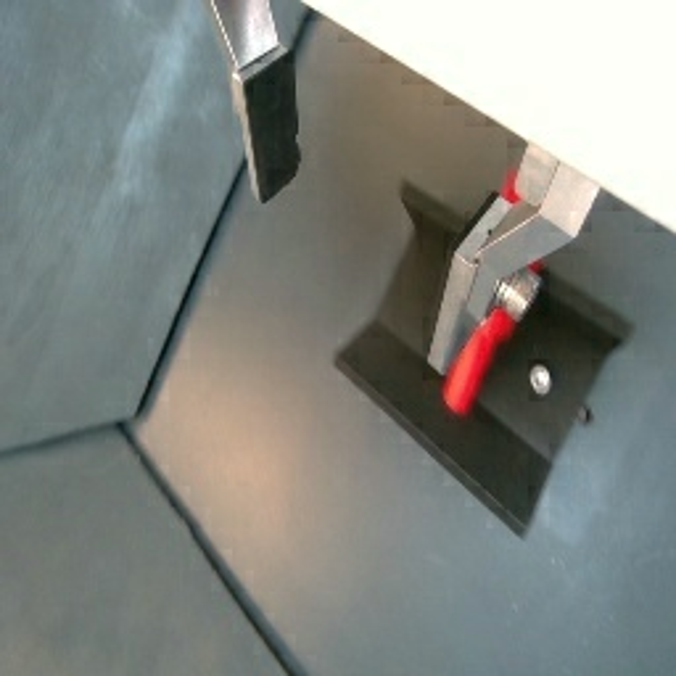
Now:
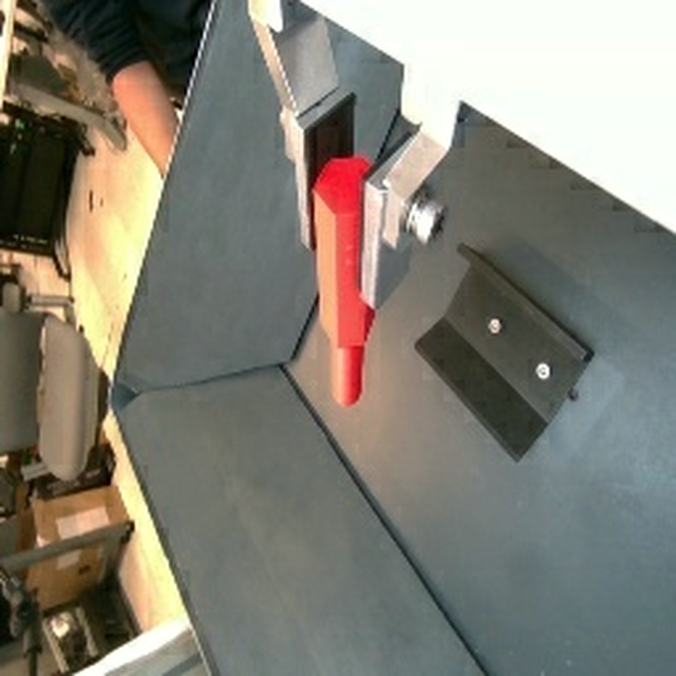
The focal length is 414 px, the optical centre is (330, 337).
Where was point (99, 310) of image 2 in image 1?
out of view
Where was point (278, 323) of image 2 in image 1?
[114, 356]
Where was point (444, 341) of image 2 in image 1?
[383, 348]
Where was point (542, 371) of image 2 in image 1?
[539, 378]
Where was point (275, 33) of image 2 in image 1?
moved
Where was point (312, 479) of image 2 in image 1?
[166, 611]
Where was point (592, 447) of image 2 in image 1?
[625, 495]
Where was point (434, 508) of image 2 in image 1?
[374, 633]
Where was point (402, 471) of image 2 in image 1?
[318, 576]
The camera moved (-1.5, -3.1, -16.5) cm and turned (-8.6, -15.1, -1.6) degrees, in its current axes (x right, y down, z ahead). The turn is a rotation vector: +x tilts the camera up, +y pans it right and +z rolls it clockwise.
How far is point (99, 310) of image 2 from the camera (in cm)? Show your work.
In image 1: out of view, so can't triangulate
Estimated depth ≈ 271.2 cm
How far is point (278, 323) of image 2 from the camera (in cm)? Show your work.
In image 1: (114, 356)
Lens distortion: small
Without the rotation = (114, 356) rotated by (8.6, 15.1, 1.6) degrees = (238, 290)
Shift in x = 238 − 278 = -40 px
Pixels from centre = 238 − 330 = -92 px
Depth = (focal length × move right − pixels from centre × move ahead) / shift = (414 × (-1.5) − (-92) × (-16.5)) / (-40) = (-621 − 1518) / (-40) = -2139 / (-40) = 53.5 cm
